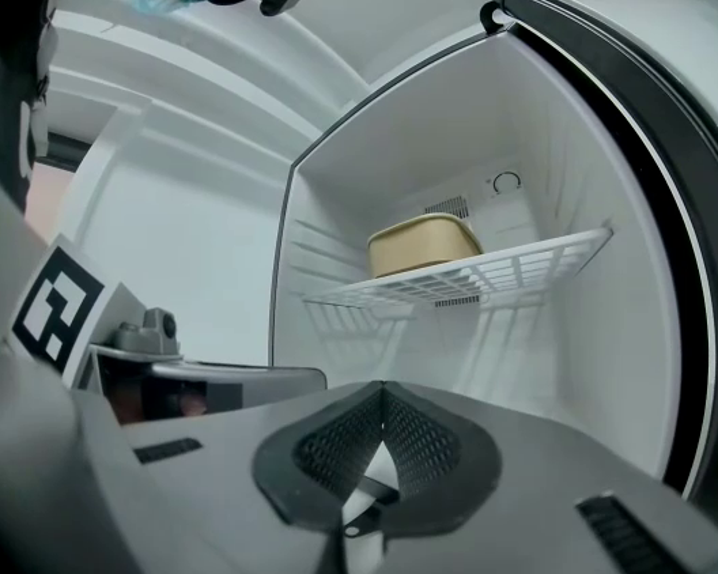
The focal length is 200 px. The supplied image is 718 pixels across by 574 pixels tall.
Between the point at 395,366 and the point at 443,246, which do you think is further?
the point at 395,366

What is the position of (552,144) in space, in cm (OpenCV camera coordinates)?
(18.6, -14.4, 12.4)

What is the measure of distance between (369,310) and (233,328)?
61.2 centimetres

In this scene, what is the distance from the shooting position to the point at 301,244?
0.334 metres

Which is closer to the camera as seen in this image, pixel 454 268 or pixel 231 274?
pixel 454 268

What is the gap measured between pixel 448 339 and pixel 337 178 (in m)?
0.353

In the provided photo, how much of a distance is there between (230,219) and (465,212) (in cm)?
86.1

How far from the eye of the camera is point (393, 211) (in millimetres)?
436

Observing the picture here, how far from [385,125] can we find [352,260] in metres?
0.247

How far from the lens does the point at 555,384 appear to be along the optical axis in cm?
18.6

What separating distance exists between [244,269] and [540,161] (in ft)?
3.070

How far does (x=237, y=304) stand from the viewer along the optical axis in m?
0.764

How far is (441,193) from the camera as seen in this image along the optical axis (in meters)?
0.357

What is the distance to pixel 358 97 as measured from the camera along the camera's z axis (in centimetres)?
69.8

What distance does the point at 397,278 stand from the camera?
0.646 ft

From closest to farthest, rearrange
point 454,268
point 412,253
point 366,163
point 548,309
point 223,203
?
point 454,268, point 412,253, point 548,309, point 366,163, point 223,203

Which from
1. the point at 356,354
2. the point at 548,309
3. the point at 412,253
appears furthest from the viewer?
the point at 356,354

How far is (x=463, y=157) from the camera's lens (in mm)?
285

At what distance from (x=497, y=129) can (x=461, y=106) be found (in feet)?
0.235

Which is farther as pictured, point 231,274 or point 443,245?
point 231,274

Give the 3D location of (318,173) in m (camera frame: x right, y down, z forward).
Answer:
(-0.078, -0.209, 0.353)

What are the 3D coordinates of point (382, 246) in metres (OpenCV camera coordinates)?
(0.025, -0.043, 0.215)

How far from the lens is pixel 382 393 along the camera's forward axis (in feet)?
0.321
